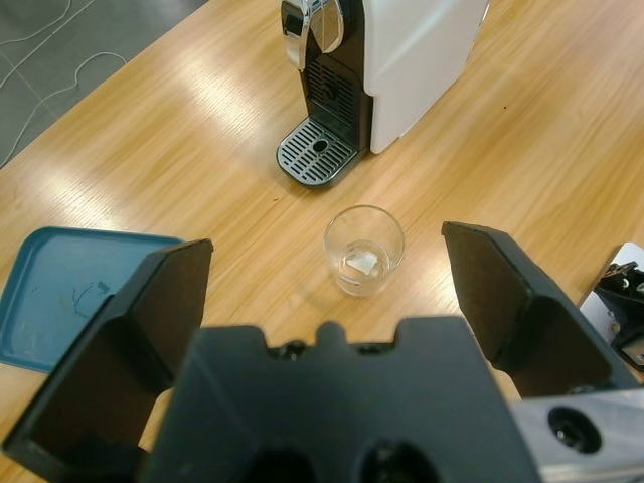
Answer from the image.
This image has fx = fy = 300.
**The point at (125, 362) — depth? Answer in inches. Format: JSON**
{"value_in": 3}

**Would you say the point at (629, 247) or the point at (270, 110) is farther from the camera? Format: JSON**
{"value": "point at (270, 110)"}

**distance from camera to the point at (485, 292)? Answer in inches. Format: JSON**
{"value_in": 4}

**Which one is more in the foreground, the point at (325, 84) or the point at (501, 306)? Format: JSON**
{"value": "point at (501, 306)"}

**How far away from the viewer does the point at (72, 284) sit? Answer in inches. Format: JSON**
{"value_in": 14}

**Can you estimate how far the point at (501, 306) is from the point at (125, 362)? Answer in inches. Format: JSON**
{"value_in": 4}

